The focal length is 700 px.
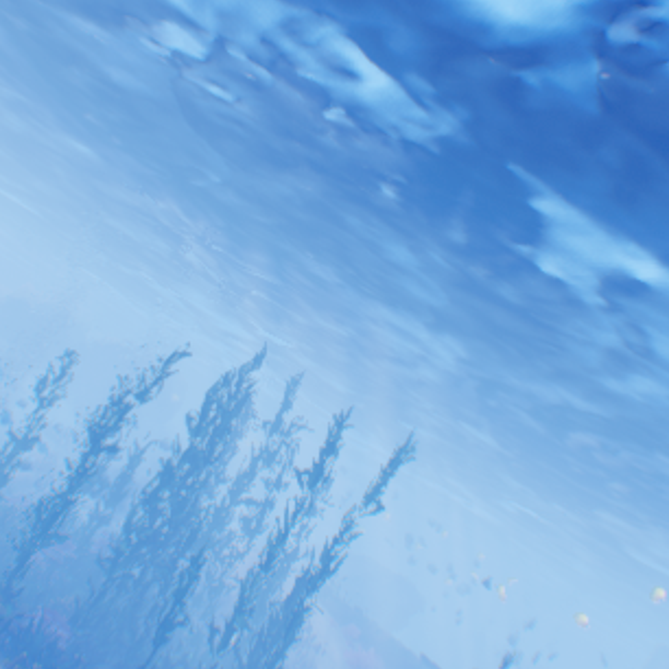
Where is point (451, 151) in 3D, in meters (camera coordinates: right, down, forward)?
(2.25, -3.60, 13.47)

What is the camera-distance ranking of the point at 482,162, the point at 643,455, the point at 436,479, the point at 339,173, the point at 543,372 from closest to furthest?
1. the point at 482,162
2. the point at 339,173
3. the point at 543,372
4. the point at 643,455
5. the point at 436,479

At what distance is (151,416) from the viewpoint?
48.0 m

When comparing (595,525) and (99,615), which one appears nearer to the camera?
(99,615)

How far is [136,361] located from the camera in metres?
47.4

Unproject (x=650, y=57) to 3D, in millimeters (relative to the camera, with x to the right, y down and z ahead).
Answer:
(4148, -3683, 9162)

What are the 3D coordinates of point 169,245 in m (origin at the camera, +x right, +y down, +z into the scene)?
(-7.83, -4.28, 32.33)

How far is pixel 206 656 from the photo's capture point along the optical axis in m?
20.2

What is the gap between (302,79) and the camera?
13.8m

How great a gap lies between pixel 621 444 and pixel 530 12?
17.5 m

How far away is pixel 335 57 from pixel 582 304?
8.09 meters

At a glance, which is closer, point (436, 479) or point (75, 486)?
point (75, 486)

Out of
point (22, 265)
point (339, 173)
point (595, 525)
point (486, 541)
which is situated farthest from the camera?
point (22, 265)

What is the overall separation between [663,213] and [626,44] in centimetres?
368

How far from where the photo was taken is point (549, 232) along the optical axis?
14.3 metres

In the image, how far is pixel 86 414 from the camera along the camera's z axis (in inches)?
1842

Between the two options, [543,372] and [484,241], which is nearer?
[484,241]

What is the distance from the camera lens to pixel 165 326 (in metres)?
58.1

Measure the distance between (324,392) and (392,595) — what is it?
1317cm

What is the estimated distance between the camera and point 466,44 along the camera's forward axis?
10.6 meters

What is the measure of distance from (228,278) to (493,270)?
1719 cm

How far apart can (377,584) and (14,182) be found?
1285 inches

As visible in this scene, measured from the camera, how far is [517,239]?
15.2 meters
